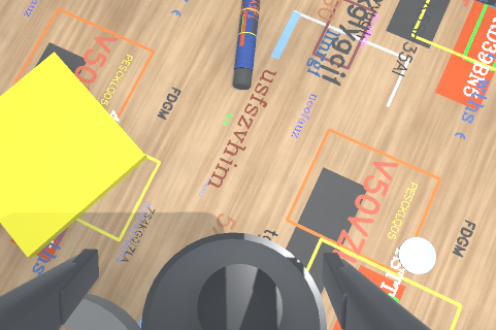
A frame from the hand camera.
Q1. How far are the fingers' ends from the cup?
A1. Close to 15.1 centimetres.

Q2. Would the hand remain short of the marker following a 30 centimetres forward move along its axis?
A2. No

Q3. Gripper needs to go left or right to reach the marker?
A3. Going by the photo, right.

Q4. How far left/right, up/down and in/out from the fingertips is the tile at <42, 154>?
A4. The move is 12.3 centimetres to the left, 1.4 centimetres up and 16.1 centimetres forward.

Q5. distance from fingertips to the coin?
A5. Something like 18.8 centimetres.

